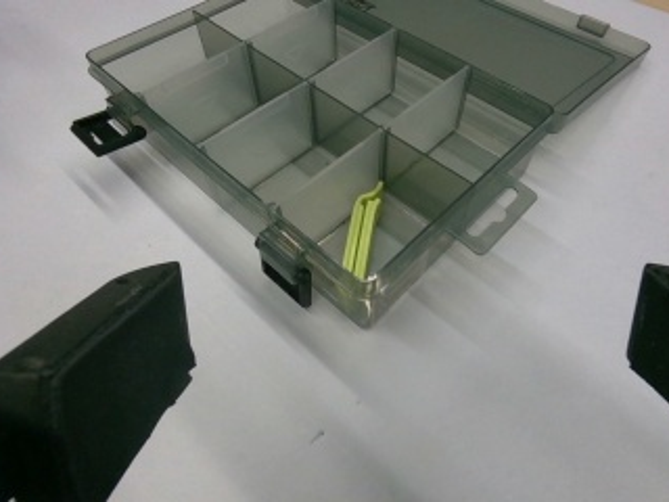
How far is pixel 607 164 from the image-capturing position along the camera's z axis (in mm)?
234

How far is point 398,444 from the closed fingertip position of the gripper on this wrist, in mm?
81

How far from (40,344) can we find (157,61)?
0.24m

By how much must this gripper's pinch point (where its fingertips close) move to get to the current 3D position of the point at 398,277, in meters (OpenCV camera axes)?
(0.006, 0.003, 0.053)

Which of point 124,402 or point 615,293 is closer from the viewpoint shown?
point 124,402

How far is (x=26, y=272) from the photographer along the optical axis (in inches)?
8.38

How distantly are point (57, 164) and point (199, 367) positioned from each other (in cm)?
14.9

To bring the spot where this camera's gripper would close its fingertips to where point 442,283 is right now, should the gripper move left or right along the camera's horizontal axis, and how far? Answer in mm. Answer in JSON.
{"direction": "right", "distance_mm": 30}

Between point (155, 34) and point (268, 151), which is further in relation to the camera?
point (155, 34)

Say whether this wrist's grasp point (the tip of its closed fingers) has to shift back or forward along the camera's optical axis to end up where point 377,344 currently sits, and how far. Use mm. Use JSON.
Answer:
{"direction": "forward", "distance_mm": 73}

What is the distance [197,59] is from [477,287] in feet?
0.69

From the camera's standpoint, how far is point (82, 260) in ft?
0.71

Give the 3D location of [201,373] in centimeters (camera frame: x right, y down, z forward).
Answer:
(-5.1, 4.8, 18.1)

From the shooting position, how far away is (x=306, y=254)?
16.5cm

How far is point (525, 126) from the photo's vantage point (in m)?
0.22

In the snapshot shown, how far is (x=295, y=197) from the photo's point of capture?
0.18m

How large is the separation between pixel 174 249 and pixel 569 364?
0.18 m

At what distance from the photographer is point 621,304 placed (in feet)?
0.61

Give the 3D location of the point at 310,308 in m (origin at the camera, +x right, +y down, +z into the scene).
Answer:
(-0.010, 0.024, 0.195)

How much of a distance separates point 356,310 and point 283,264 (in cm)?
3.3

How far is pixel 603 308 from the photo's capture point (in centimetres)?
18.7

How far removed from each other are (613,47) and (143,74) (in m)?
0.29

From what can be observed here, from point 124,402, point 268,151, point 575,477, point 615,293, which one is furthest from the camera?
point 268,151

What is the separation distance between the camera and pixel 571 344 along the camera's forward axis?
0.18 m

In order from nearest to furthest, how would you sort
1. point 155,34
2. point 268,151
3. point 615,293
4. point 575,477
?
1. point 575,477
2. point 615,293
3. point 268,151
4. point 155,34

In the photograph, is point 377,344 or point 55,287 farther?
point 55,287

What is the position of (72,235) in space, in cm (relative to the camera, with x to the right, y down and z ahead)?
(-12.3, -0.7, 22.4)
